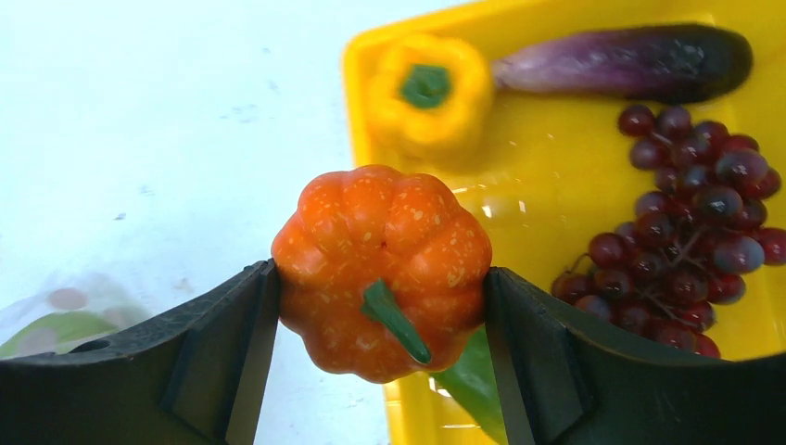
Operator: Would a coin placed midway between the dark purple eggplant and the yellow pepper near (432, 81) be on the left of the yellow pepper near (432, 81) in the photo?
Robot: no
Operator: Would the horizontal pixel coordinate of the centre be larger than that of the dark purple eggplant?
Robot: no
